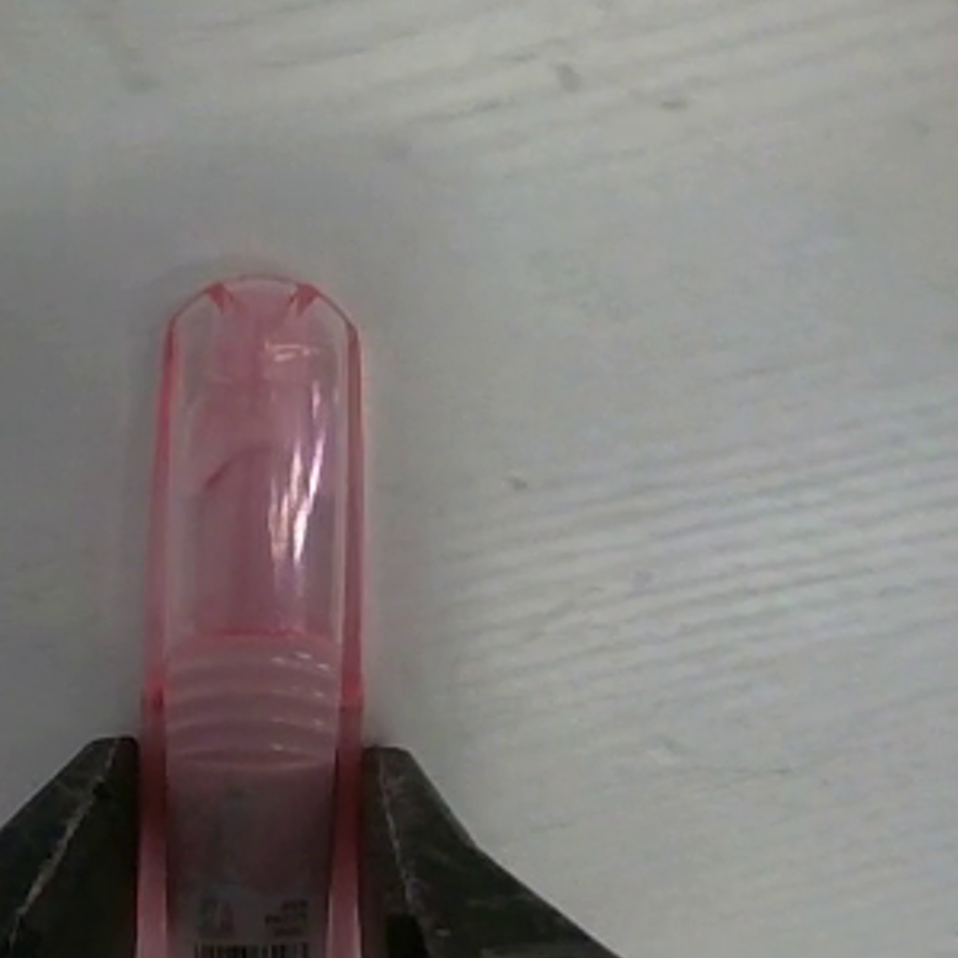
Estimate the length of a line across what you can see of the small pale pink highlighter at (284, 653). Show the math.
Real size ≈ 2.4 cm
Edge pixels: (148, 650), (359, 656)
Apparent size = √((359 − 148)² + (656 − 650)²) = 211 px
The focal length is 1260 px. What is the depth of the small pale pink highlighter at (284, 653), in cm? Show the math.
Depth = focal length × real size / apparent size = 1260 × 2.4 / 211 = 14.3 cm
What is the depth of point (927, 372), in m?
0.137
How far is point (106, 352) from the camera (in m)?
0.137
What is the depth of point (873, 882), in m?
0.155
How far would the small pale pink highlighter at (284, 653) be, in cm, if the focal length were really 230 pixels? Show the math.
Depth = focal length × real size / apparent size = 230 × 2.4 / 211 = 2.6 cm
